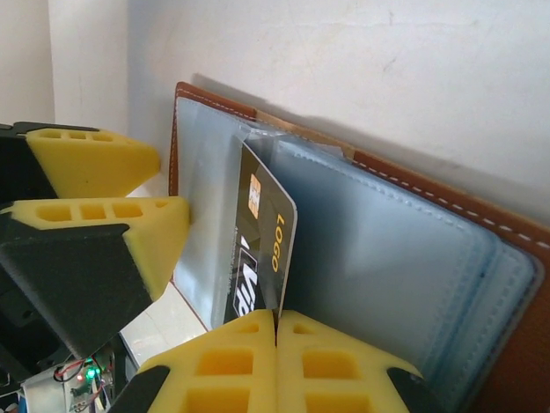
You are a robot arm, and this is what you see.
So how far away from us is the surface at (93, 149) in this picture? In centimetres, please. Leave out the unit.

17.7

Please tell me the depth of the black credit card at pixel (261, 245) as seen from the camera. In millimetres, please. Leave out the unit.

101

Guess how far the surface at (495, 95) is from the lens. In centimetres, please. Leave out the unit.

6.3

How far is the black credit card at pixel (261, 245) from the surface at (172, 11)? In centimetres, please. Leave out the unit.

13.5

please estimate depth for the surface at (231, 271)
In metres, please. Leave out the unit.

0.124

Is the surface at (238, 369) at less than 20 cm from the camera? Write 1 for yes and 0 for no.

1

